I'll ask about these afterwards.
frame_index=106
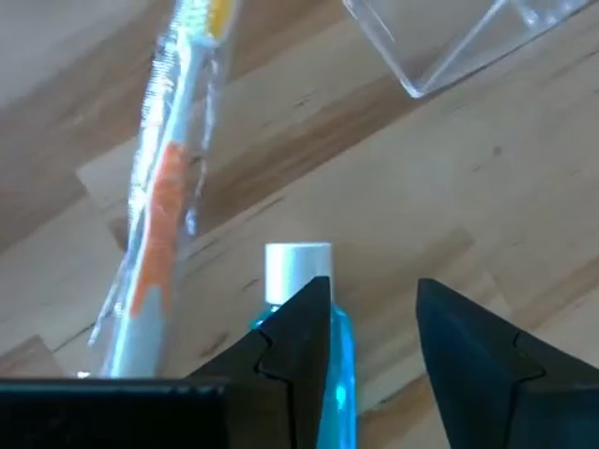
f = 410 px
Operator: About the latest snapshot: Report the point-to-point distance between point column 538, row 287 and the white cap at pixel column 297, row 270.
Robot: 9.3 cm
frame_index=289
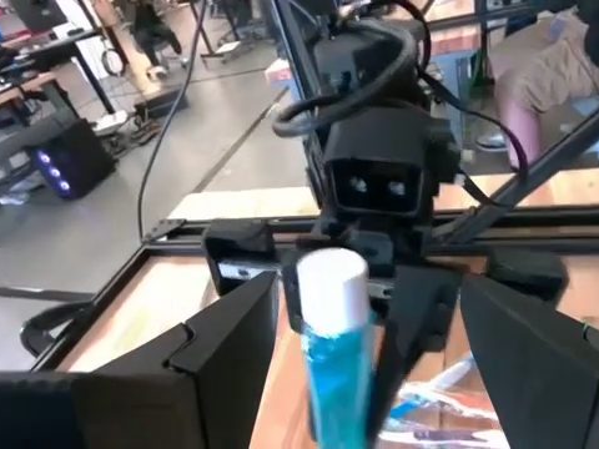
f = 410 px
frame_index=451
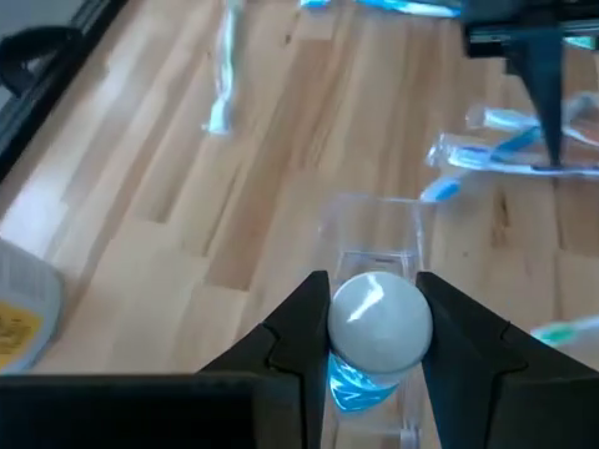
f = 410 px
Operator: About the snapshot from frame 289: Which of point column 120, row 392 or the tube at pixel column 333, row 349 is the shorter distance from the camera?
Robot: point column 120, row 392
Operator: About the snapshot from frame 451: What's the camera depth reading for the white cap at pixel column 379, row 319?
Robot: 8.2 cm
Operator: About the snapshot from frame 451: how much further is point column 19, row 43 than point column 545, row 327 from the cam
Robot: 19.3 cm
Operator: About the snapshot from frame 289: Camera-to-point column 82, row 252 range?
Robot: 256.1 cm
